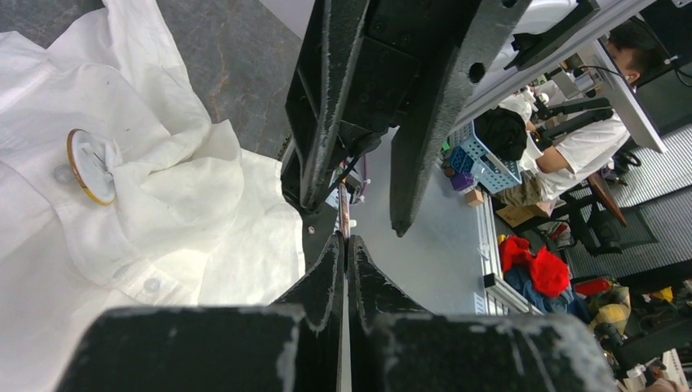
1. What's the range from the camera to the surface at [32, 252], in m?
0.199 m.
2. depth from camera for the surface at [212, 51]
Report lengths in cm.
50.9 cm.
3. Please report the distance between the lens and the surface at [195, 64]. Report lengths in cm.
47.4 cm.
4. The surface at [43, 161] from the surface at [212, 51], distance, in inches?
14.7 in.
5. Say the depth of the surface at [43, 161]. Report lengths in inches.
7.5 in.
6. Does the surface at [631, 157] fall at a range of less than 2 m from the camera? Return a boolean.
False
